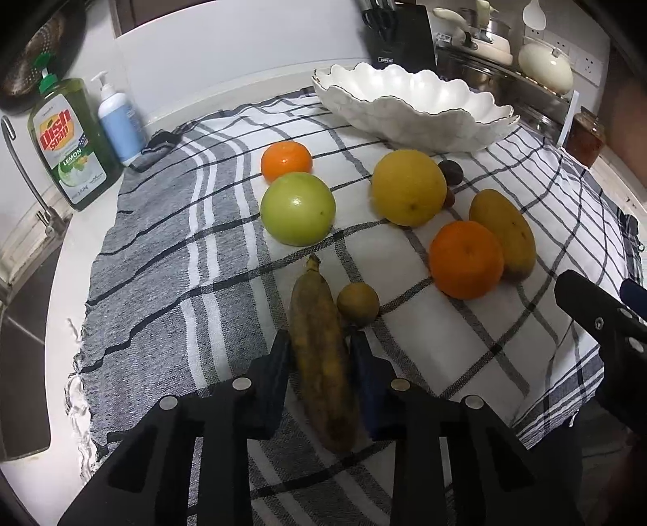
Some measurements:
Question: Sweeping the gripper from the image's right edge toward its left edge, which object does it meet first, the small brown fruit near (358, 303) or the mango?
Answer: the mango

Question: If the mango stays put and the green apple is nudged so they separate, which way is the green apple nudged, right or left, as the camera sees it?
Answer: left

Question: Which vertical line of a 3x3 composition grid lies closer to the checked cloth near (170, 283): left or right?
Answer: left

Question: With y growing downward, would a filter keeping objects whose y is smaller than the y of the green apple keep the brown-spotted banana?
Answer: no

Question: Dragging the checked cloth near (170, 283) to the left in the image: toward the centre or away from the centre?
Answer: away from the centre

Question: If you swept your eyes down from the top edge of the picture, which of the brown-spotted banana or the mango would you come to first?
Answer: the mango

